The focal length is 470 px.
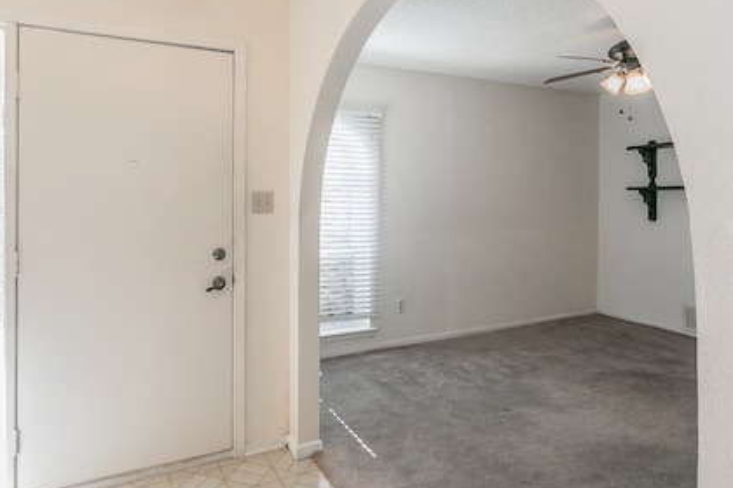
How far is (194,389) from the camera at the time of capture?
2.35 metres

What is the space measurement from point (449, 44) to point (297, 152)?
5.74 feet

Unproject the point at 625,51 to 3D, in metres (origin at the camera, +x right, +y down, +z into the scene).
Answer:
(1.56, -1.18, 2.80)

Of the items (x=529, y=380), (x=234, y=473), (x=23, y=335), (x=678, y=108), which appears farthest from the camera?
(x=529, y=380)

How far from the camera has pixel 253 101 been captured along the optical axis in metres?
2.35

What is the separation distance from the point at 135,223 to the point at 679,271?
4.68 meters

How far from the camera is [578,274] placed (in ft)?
17.3

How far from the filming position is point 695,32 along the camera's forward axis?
753 millimetres

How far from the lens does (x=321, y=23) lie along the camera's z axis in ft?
6.73

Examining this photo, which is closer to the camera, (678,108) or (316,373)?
(678,108)

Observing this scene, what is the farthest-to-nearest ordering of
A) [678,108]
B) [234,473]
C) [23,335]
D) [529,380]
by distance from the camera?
[529,380] > [234,473] > [23,335] > [678,108]

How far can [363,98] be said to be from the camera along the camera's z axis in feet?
12.6

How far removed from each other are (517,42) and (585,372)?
2516mm

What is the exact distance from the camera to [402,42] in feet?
11.0

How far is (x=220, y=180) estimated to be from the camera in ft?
7.54

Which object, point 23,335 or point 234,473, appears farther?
point 234,473

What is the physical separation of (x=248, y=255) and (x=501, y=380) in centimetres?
214

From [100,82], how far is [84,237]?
709 mm

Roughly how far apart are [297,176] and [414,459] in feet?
5.05

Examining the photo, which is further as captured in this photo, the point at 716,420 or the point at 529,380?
the point at 529,380

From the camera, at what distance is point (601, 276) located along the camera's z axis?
5.36m

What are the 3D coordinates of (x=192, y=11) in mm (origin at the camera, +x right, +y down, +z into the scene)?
(-861, -1155, 2166)

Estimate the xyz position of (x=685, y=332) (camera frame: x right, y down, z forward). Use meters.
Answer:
(2.91, 0.78, 4.55)
